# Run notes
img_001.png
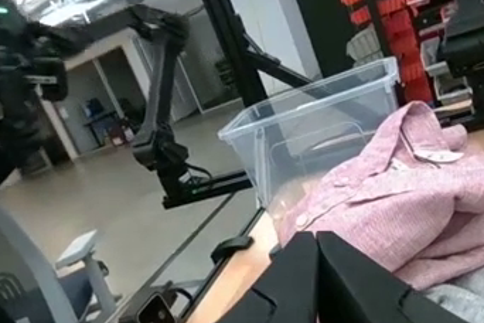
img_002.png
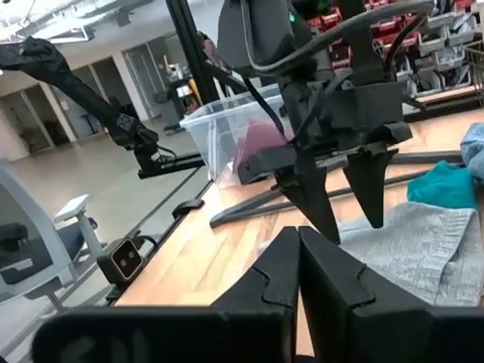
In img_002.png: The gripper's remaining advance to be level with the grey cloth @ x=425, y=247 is 17.5 cm.
